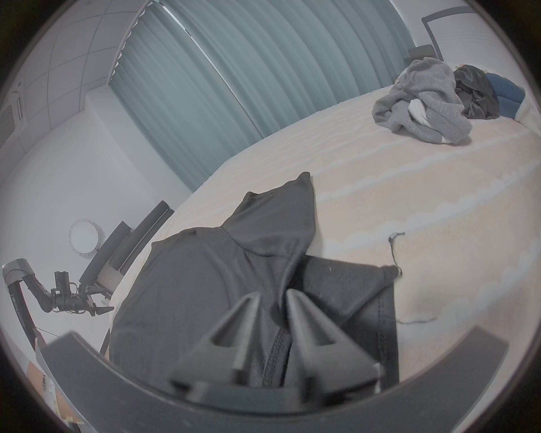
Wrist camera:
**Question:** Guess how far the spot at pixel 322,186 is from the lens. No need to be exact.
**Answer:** ~19cm

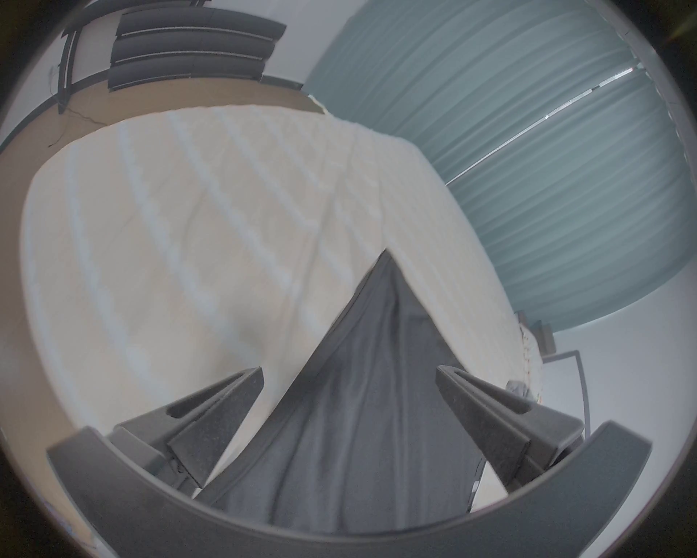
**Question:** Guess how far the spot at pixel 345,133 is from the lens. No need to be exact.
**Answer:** ~42cm

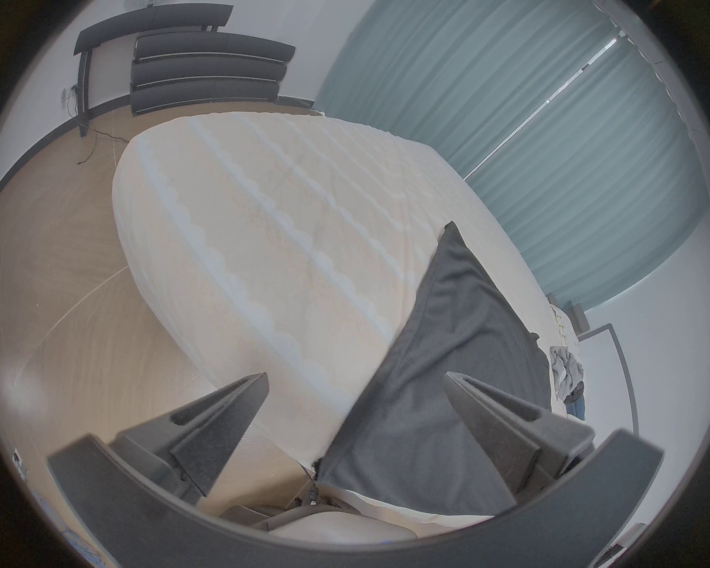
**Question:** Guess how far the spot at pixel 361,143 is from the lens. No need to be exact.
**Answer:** ~38cm

